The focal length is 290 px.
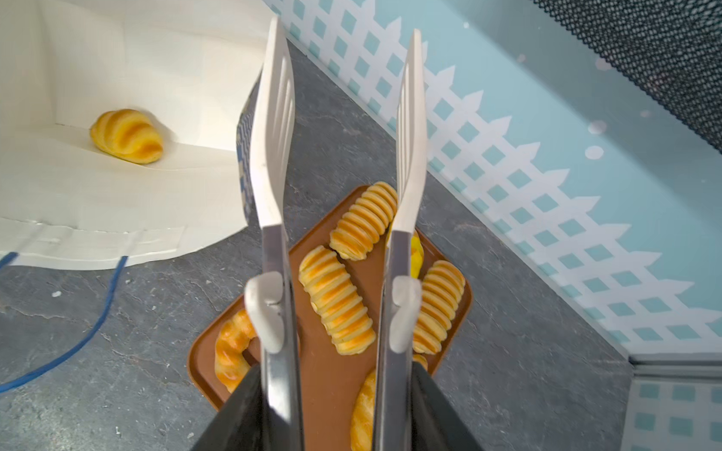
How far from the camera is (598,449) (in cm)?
50.4

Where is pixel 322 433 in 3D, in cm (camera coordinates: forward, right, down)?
(36.5, -5.1, 24.6)

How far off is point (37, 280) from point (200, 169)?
225 millimetres

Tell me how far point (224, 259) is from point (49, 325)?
7.82 inches

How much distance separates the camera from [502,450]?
1.462 ft

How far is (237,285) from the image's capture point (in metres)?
0.39

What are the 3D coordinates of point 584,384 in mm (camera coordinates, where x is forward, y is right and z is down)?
(542, 385, 259)

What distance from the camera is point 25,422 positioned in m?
0.27

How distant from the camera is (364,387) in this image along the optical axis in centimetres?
38.8

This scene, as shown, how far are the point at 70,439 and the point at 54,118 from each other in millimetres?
354

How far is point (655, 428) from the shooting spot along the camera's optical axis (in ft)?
1.82

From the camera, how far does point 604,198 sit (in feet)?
1.59

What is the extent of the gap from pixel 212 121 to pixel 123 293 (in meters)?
0.24

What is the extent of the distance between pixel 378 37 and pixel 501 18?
20.8cm

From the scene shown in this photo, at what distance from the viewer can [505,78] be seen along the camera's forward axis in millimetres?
459

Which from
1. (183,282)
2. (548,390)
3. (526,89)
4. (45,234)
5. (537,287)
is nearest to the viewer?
(45,234)

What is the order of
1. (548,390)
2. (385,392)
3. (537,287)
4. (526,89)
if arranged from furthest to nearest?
(537,287), (548,390), (526,89), (385,392)

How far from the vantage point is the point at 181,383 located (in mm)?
333

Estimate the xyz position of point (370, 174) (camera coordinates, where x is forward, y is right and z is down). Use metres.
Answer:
(0.543, 0.014, -0.090)

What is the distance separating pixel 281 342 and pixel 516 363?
0.55 meters

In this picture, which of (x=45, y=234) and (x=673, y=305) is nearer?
(x=45, y=234)

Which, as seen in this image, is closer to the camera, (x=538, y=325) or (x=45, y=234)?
(x=45, y=234)

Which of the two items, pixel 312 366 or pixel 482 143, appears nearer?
pixel 312 366
